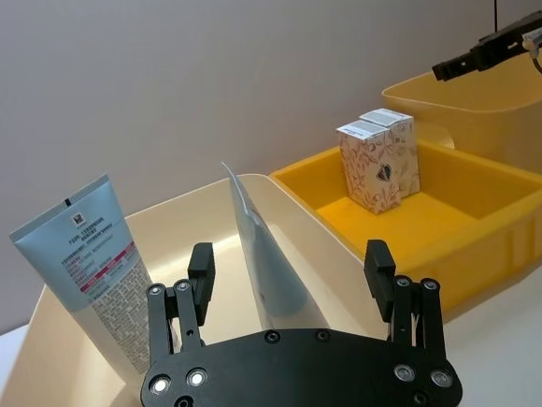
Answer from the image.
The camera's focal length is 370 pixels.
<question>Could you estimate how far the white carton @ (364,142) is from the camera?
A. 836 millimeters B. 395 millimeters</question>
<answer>B. 395 millimeters</answer>
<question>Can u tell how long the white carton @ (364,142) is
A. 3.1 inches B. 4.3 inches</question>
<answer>B. 4.3 inches</answer>
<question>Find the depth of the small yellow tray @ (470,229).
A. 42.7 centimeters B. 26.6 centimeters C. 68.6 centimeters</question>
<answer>B. 26.6 centimeters</answer>
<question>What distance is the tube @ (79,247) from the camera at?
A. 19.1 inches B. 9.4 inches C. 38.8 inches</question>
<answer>B. 9.4 inches</answer>
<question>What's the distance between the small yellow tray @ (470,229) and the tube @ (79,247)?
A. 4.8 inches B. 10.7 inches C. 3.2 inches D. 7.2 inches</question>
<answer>B. 10.7 inches</answer>
